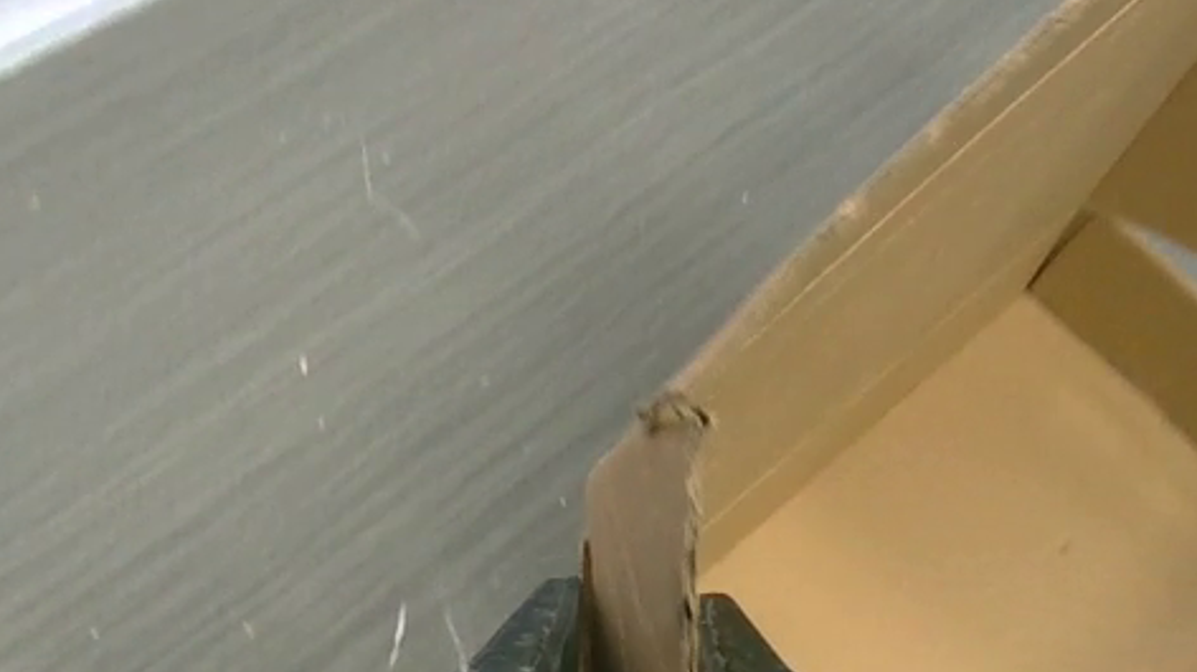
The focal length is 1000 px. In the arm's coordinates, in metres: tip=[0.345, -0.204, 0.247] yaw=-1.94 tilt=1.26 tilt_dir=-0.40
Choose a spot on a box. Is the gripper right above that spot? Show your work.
Box: pixel (1013, 495)
Spot straight below the gripper: (625, 593)
Gap right in the picture ≈ 0.182 m
Gap up in the picture ≈ 0.110 m
Picture right, in the arm's axes = (cos(yaw), sin(yaw)) = (cos(-1.94), sin(-1.94)) = (-0.361, -0.933)
Picture up, in the arm's axes = (-sin(yaw), cos(yaw)) = (0.933, -0.361)
Move = gap right × picture right + gap up × picture up = 0.182 × (-0.361, -0.933) + 0.110 × (0.933, -0.361) = (0.037, -0.210) m
New position = tip + move = (0.345, -0.204) + (0.037, -0.210) = (0.382, -0.414) m
Length of the move = √(0.037² + (-0.210)²) = 0.213 m
Lined up (within 0.02 m)? 0.213 ≥ 0.02, so no
